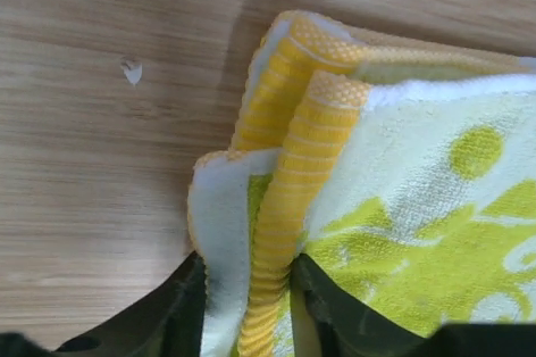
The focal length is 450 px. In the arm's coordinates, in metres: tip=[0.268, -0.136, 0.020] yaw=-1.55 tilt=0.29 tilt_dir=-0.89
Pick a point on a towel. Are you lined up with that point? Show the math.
Towel: pixel (284, 194)
Where the gripper would land: (251, 258)
Error right in the image ≈ 0.007 m
Error up in the image ≈ 0.036 m
Image right, in the arm's axes = (cos(yaw), sin(yaw)) = (cos(-1.55), sin(-1.55)) = (0.021, -1.000)
Image up, in the arm's axes = (-sin(yaw), cos(yaw)) = (1.000, 0.021)
Move = error right × image right + error up × image up = 0.007 × (0.021, -1.000) + 0.036 × (1.000, 0.021) = (0.036, -0.006) m
Goal = tip + move = (0.268, -0.136) + (0.036, -0.006) = (0.304, -0.142) m
Distance to move = √(0.036² + (-0.006)²) = 0.036 m
Lined up (within 0.02 m)? 0.036 ≥ 0.02, so no
